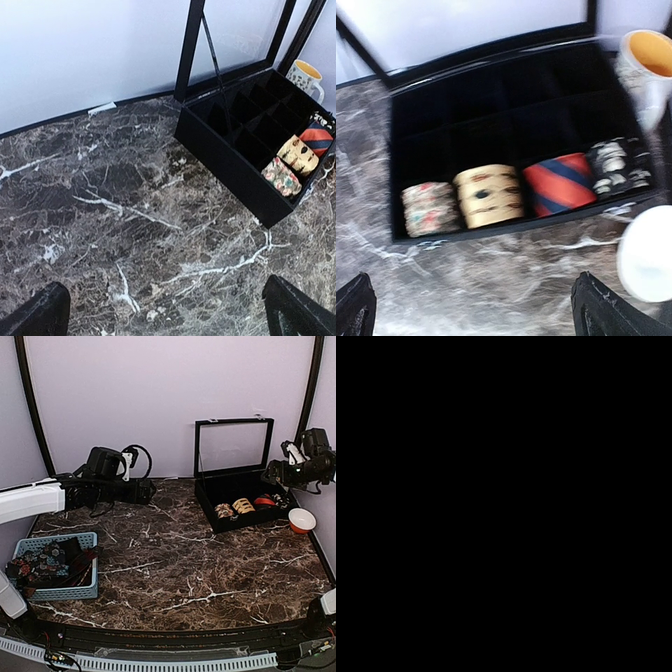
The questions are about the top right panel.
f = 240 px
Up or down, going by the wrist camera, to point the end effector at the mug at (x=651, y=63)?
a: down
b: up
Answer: b: up
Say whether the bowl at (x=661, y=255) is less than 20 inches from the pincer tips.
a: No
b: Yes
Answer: b: Yes
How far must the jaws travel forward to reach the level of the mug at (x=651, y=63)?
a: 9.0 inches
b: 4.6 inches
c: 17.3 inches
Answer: a: 9.0 inches
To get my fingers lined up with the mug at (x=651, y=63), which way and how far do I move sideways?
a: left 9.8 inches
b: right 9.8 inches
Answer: b: right 9.8 inches
